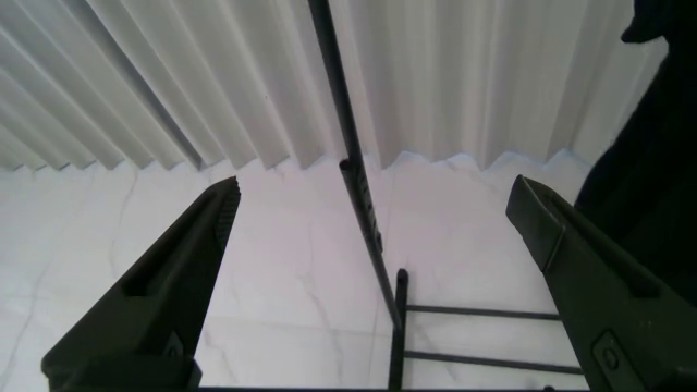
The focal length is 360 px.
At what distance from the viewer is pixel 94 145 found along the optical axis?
1.80 metres

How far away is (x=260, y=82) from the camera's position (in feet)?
4.31

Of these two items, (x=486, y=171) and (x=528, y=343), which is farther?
(x=486, y=171)

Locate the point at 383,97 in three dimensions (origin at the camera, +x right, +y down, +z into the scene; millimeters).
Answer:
(143, -385, 1333)

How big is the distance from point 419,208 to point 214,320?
2.775 ft

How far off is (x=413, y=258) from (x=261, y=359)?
1.953 ft

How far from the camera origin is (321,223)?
1397 millimetres

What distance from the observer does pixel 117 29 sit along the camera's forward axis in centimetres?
119.1

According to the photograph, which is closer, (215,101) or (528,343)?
(528,343)

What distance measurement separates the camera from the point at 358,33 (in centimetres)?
112.6

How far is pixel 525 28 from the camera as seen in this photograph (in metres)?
1.03

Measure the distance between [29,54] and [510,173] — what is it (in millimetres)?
1919

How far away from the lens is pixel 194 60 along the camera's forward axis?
128.1 centimetres

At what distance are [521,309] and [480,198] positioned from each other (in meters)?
0.44

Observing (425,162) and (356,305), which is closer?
(356,305)

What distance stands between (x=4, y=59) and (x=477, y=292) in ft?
6.62

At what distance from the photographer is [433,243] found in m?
1.25

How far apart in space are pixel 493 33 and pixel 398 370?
3.359 feet

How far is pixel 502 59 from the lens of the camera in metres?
1.10

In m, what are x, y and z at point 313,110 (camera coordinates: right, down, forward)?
(-0.134, -0.359, 1.427)

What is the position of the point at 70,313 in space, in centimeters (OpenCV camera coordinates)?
(-110.0, 45.4, 138.3)
